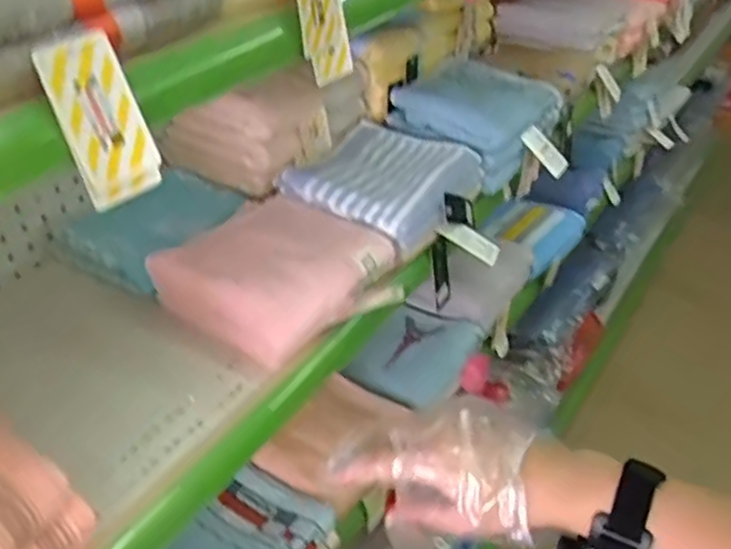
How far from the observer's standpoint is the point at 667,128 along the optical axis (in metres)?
1.964

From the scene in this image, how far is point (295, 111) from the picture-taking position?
0.818 meters

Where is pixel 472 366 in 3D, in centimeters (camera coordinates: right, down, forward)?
(16.7, 14.4, 109.0)

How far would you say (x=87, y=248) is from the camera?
2.471 ft

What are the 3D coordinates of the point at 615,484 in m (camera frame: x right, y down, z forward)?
(0.158, 0.133, 0.445)

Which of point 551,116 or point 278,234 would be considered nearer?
point 278,234

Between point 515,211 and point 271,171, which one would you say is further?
point 515,211

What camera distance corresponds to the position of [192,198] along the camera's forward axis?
84.2 centimetres

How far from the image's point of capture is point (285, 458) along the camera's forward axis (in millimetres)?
897

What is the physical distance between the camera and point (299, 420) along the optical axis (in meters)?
0.924

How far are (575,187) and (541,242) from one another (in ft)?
0.475

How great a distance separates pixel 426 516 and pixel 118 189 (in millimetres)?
297

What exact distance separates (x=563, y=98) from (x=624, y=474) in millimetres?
712

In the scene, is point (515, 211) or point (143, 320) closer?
point (143, 320)

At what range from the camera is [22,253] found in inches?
30.72

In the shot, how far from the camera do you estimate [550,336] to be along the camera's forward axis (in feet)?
5.301

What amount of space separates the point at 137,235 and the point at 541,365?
3.553ft

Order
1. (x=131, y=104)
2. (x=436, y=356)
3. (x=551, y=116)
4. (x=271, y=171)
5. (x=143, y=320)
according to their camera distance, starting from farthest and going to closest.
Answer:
(x=436, y=356) → (x=551, y=116) → (x=271, y=171) → (x=143, y=320) → (x=131, y=104)

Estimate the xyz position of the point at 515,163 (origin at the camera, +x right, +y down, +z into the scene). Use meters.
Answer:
(0.204, -0.151, 0.947)

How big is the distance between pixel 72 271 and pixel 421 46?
0.574 m

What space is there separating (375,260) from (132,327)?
259 mm

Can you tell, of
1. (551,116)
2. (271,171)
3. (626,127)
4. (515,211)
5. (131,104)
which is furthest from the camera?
(626,127)

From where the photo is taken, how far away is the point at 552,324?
1.639 metres
